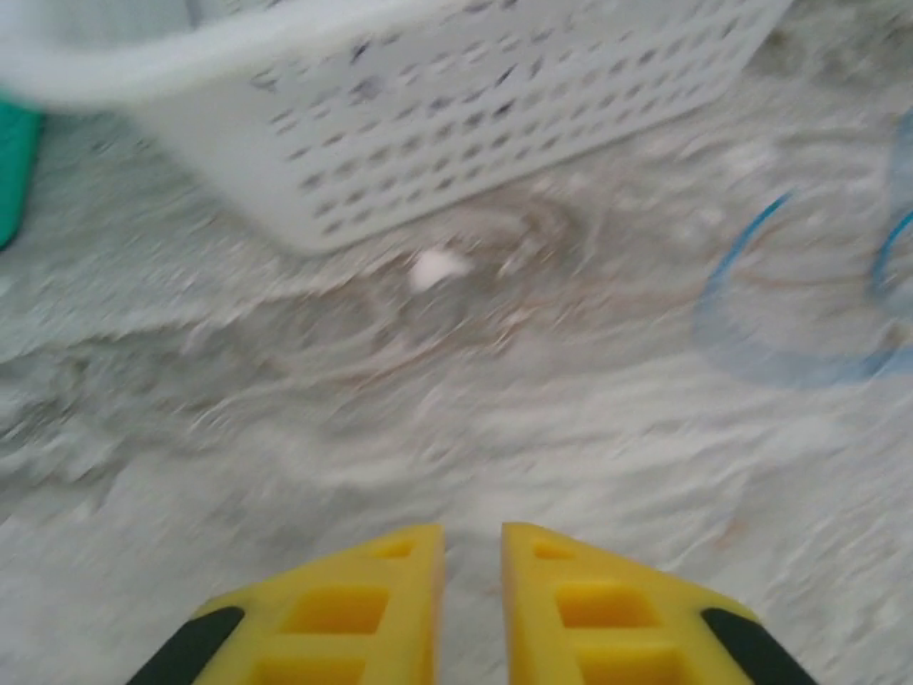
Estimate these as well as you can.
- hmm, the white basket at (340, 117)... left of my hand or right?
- Confirmed: left.
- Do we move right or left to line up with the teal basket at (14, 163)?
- My answer: left.
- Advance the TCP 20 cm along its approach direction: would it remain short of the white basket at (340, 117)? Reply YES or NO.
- NO
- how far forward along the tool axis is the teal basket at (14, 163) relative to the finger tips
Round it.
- About 19 cm.
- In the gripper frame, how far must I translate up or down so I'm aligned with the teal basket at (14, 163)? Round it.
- 4 cm up.
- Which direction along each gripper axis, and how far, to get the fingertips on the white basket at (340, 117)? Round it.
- Shift 3 cm left, 6 cm up and 9 cm forward.
